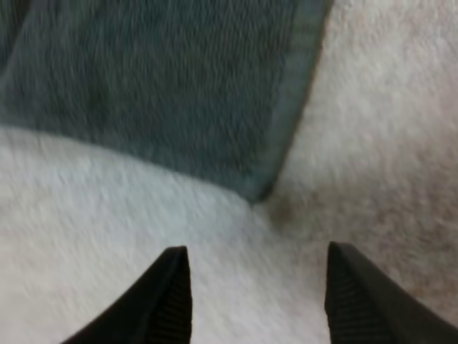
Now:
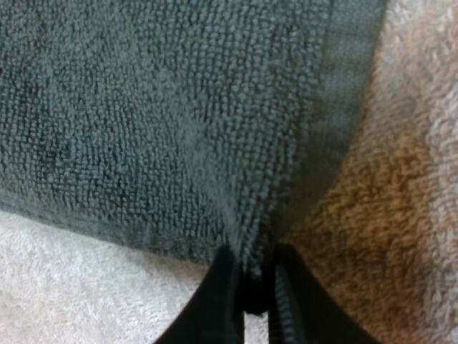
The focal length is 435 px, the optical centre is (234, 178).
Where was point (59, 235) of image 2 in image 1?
[113, 165]
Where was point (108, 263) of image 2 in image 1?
[149, 185]
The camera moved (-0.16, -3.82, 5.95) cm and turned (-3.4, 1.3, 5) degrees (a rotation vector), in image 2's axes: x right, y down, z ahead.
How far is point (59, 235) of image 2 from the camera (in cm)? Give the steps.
Same point in image 1: (113, 165)
Lens distortion: small
With the camera's turn undone = (113, 165) rotated by (3.4, -1.3, -5) degrees = (100, 150)
Disparity in y = 150 − 235 = -85 px
Pixels from centre = 150 − 178 = -28 px
Depth = (focal length × move down − pixels from centre × move ahead) / disparity = (435 × (-3.82) − (-28) × 5.95) / (-85) = (-1661.7 − (-166.6)) / (-85) = -1495.1 / (-85) = 17.6 cm
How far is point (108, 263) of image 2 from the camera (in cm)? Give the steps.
Same point in image 1: (149, 185)
Lens distortion: small
With the camera's turn undone = (149, 185) rotated by (3.4, -1.3, -5) degrees = (138, 167)
Disparity in y = 167 − 263 = -96 px
Pixels from centre = 167 − 178 = -11 px
Depth = (focal length × move down − pixels from centre × move ahead) / disparity = (435 × (-3.82) − (-11) × 5.95) / (-96) = (-1661.7 − (-65.45)) / (-96) = -1596.25 / (-96) = 16.6 cm
